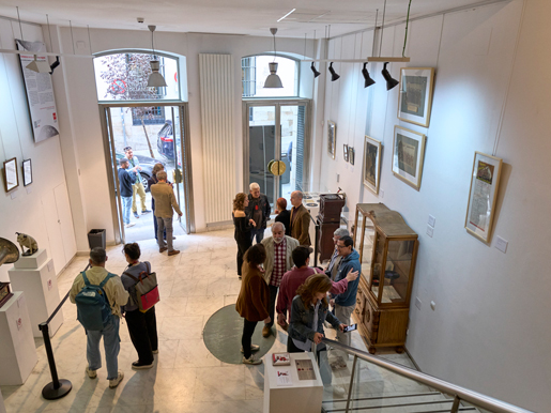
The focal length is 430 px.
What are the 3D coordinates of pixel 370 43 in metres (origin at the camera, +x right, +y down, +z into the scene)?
(1.51, -2.57, 7.02)

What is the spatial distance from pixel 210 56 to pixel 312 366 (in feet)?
22.1

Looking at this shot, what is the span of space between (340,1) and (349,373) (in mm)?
3262

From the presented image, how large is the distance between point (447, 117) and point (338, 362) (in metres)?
2.87

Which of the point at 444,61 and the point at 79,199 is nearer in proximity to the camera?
the point at 444,61

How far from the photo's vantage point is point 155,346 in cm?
533

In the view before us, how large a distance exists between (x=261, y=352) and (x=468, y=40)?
417 cm

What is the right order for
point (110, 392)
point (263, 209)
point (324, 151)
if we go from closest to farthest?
1. point (110, 392)
2. point (263, 209)
3. point (324, 151)

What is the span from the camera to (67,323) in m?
6.04

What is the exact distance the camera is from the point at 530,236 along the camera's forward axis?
344 cm

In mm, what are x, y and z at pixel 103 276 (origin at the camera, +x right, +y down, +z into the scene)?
(-1727, 708, 4316)

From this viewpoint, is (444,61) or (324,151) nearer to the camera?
(444,61)

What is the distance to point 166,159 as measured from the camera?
31.5 feet

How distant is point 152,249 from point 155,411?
468cm

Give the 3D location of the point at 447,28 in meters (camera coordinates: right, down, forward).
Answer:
(1.83, -1.88, 4.72)

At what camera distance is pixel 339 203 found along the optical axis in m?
7.91

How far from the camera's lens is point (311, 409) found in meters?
3.71

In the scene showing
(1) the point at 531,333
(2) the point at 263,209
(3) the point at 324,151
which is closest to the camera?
(1) the point at 531,333

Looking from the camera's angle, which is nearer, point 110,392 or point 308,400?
point 308,400

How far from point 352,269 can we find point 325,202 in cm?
335

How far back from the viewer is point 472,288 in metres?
4.24

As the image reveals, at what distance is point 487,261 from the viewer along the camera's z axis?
4005 mm

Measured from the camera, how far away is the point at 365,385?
3.22m
